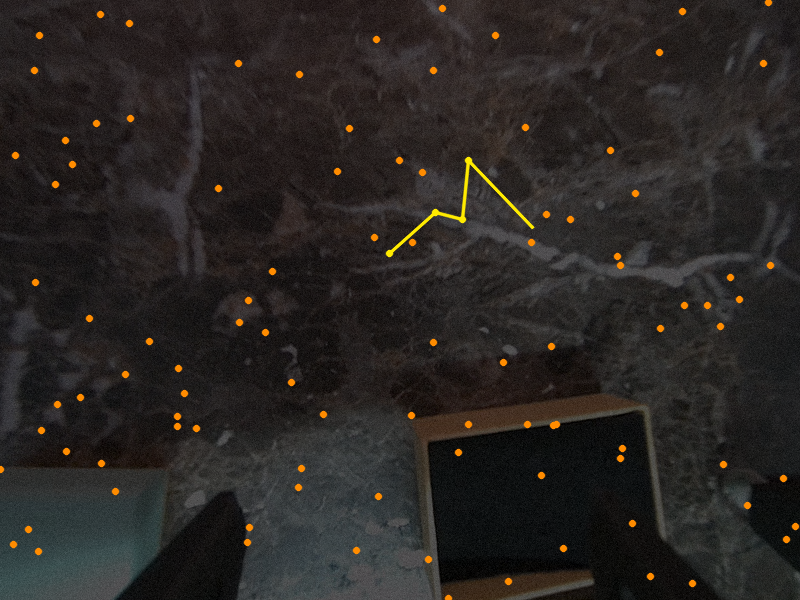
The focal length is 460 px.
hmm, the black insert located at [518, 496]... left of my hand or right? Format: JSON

{"answer": "right"}

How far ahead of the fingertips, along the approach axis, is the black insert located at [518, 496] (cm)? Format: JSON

{"answer_cm": 3.9}

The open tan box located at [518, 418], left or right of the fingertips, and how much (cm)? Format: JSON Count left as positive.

{"left_cm": -3.6}

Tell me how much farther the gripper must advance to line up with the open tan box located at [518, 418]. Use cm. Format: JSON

{"answer_cm": 5.1}

